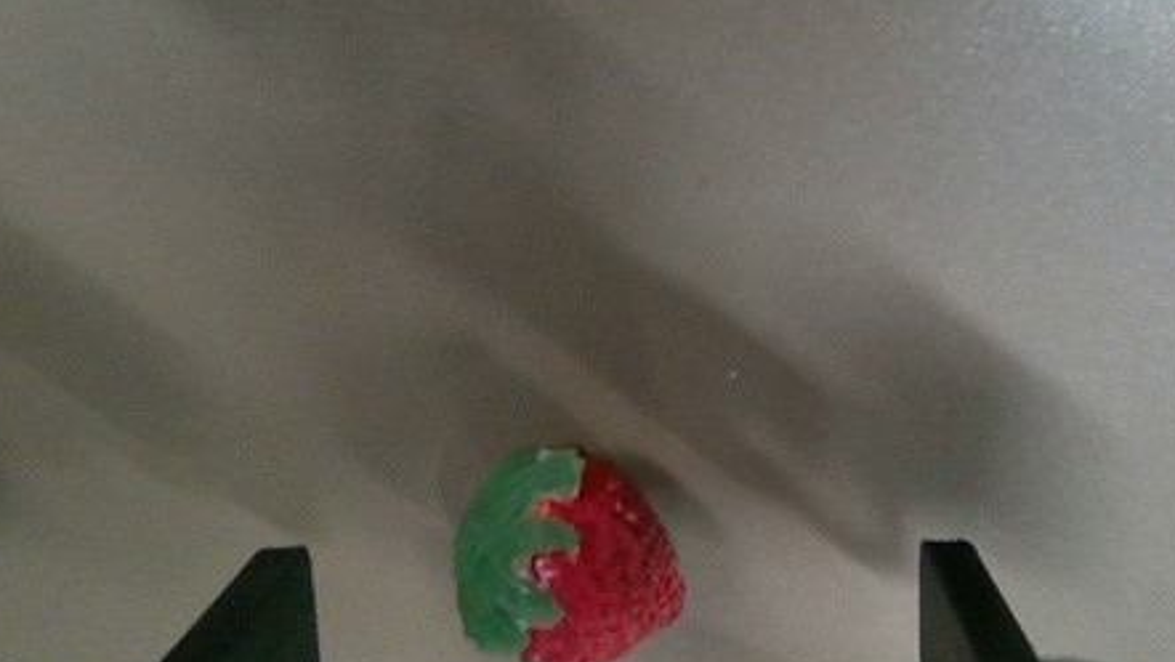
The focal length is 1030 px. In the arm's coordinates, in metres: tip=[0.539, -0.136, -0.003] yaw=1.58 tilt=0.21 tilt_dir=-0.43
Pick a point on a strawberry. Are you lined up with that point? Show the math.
Strawberry: at (564, 556)
Spot straight below the gripper: (619, 562)
Error right in the picture ≈ -0.006 m
Error up in the picture ≈ 0.012 m
Picture right, in the arm's axes = (cos(yaw), sin(yaw)) = (cos(1.58), sin(1.58)) = (-0.009, 1.000)
Picture up, in the arm's axes = (-sin(yaw), cos(yaw)) = (-1.000, -0.009)
Move = error right × picture right + error up × picture up = -0.006 × (-0.009, 1.000) + 0.012 × (-1.000, -0.009) = (-0.012, -0.006) m
New position = tip + move = (0.539, -0.136) + (-0.012, -0.006) = (0.527, -0.142) m
Distance to move = √((-0.012)² + (-0.006)²) = 0.013 m
Lined up (within 0.02 m)? 0.013 < 0.02, so yes
